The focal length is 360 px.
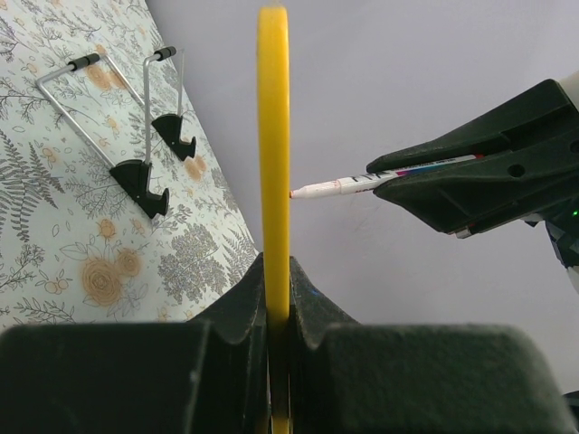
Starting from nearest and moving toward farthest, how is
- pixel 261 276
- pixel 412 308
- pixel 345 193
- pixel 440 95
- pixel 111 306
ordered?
pixel 261 276, pixel 345 193, pixel 111 306, pixel 440 95, pixel 412 308

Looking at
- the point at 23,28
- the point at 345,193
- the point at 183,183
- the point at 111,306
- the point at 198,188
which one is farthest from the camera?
the point at 198,188

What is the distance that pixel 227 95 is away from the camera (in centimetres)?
68.7

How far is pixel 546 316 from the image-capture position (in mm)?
616

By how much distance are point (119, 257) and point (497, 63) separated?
627 mm

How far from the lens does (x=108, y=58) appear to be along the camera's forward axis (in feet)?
1.505

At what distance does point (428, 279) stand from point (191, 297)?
44.2cm

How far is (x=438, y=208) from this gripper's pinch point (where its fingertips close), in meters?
0.140

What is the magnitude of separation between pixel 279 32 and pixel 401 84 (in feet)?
2.022

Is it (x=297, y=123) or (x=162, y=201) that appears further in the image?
(x=297, y=123)

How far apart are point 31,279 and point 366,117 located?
552 millimetres

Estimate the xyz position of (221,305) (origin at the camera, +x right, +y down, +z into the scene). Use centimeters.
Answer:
(-1.6, 2.2, 9.3)

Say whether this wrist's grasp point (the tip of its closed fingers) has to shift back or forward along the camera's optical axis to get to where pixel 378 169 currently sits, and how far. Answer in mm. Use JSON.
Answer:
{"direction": "forward", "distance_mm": 65}

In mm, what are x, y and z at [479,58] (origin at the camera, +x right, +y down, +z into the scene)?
(324, -266, 575)

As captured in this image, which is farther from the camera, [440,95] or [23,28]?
[440,95]

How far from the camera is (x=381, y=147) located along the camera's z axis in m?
0.632

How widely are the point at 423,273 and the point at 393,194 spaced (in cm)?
49.3

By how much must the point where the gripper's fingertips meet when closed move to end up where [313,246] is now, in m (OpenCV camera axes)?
(0.061, 0.032, 0.537)

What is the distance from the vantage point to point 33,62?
34.0cm

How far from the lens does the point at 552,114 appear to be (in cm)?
20.8

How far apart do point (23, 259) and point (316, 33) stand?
0.583 meters

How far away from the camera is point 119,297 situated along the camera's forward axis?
1.052 feet

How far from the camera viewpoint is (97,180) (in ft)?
1.164

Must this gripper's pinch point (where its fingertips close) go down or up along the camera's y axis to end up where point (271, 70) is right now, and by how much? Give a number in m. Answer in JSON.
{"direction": "up", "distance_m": 0.045}

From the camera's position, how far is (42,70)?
13.61 inches

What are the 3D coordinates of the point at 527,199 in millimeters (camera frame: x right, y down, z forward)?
(159, -14, 227)

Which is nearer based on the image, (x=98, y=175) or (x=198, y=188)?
(x=98, y=175)
